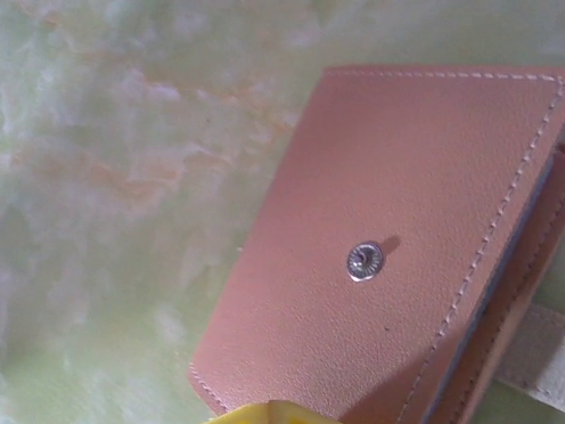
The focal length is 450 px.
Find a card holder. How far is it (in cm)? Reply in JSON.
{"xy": [423, 197], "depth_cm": 10.5}
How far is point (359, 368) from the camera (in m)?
0.102
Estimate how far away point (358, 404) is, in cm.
9.9
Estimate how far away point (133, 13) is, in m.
0.205
